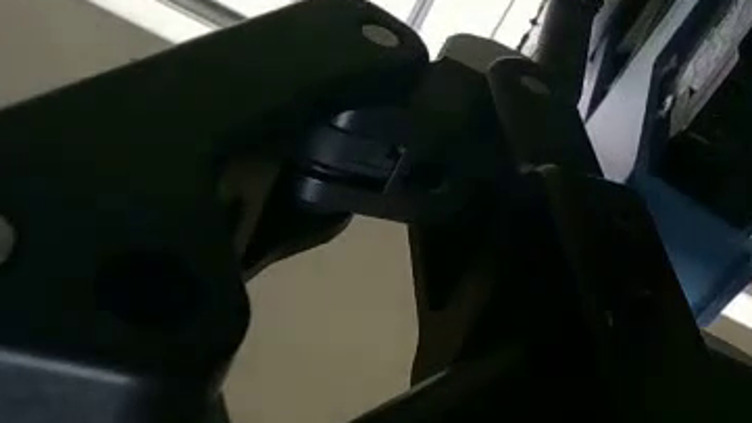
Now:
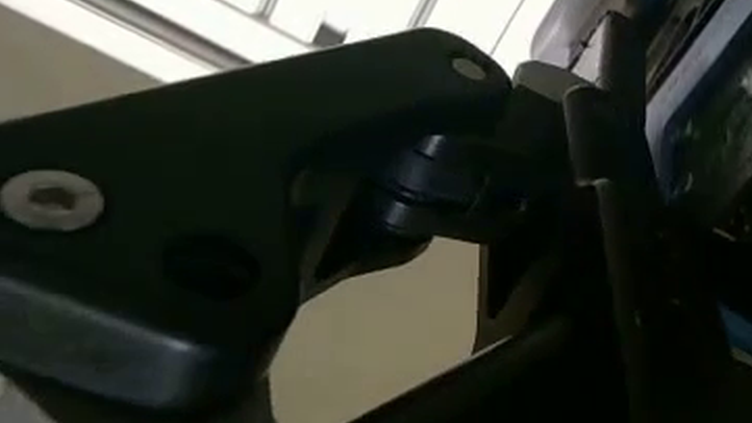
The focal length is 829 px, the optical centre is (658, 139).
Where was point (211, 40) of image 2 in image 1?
[233, 9]
